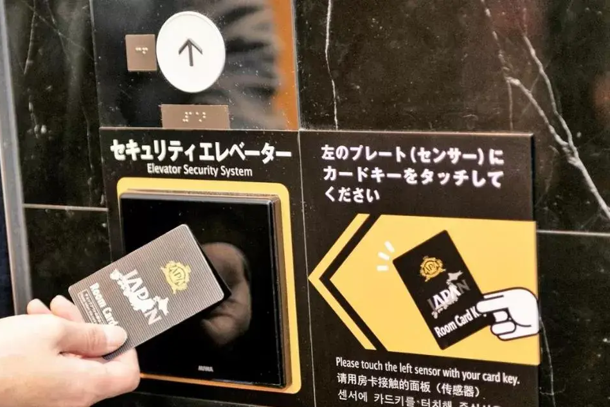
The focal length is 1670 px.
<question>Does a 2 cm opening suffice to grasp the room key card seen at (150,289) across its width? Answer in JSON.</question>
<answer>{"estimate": false}</answer>
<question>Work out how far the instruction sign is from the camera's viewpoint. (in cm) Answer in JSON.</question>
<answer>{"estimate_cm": 89.0}</answer>
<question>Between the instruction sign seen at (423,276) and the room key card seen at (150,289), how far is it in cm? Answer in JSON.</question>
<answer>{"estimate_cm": 16.0}</answer>
